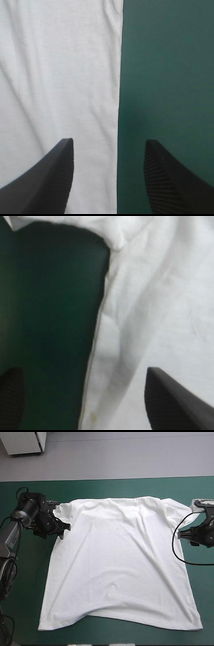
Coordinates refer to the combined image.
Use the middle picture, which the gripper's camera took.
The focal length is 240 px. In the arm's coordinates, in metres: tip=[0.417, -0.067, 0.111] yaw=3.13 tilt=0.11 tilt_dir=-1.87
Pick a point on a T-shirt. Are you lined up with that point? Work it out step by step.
T-shirt: at (173, 313)
Where the gripper would land: (84, 359)
Offset right in the image ≈ 0.054 m
Offset up in the image ≈ 0.028 m
Image right, in the arm's axes = (cos(yaw), sin(yaw)) = (cos(3.13), sin(3.13)) = (-1.000, 0.012)
Image up, in the arm's axes = (-sin(yaw), cos(yaw)) = (-0.012, -1.000)
Move = offset right * image right + offset up * image up = 0.054 * (-1.000, 0.012) + 0.028 * (-0.012, -1.000) = (-0.054, -0.027) m
New position = tip + move = (0.417, -0.067) + (-0.054, -0.027) = (0.363, -0.094) m
Length of the move = sqrt((-0.054)^2 + (-0.027)^2) = 0.060 m
Lined up (within 0.02 m)? 0.060 >= 0.02, so no
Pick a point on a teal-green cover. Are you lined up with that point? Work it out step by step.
Teal-green cover: at (4, 313)
Where the gripper would land: (84, 359)
Offset right in the image ≈ -0.046 m
Offset up in the image ≈ 0.030 m
Image right, in the arm's axes = (cos(yaw), sin(yaw)) = (cos(3.13), sin(3.13)) = (-1.000, 0.012)
Image up, in the arm's axes = (-sin(yaw), cos(yaw)) = (-0.012, -1.000)
Move = offset right * image right + offset up * image up = -0.046 * (-1.000, 0.012) + 0.030 * (-0.012, -1.000) = (0.046, -0.031) m
New position = tip + move = (0.417, -0.067) + (0.046, -0.031) = (0.463, -0.098) m
Length of the move = sqrt(0.046^2 + (-0.031)^2) = 0.055 m
Lined up (within 0.02 m)? 0.055 >= 0.02, so no
